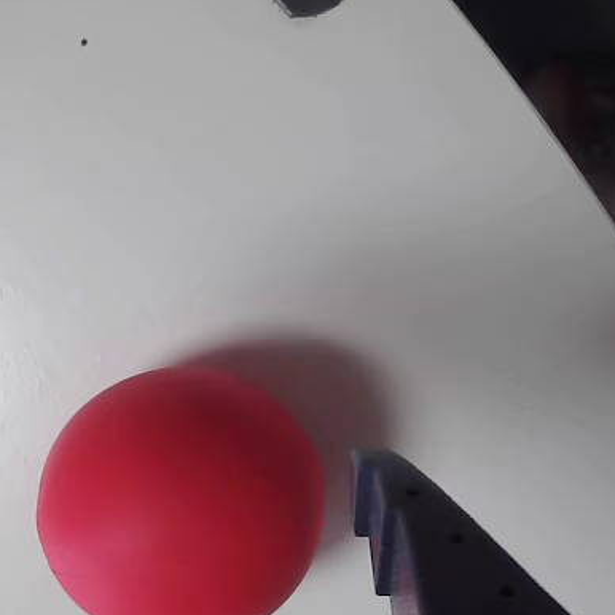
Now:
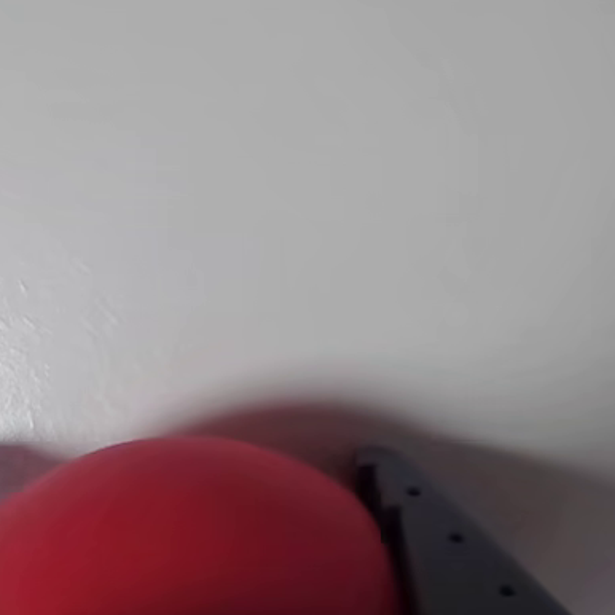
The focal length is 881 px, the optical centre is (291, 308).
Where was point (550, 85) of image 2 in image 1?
[444, 164]
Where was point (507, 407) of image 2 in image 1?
[414, 358]
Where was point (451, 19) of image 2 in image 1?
[383, 124]
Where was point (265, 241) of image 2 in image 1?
[270, 260]
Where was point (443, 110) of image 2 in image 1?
[376, 182]
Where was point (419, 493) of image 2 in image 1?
on the gripper
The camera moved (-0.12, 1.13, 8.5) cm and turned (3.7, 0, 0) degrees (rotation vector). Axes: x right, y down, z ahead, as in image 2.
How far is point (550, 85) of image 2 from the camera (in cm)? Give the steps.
Same point in image 1: (444, 164)
Lens distortion: too large to triangulate
Depth ≈ 11.7 cm
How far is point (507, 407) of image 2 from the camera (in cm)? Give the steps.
Same point in image 1: (414, 358)
Lens distortion: too large to triangulate
Depth ≈ 12.0 cm
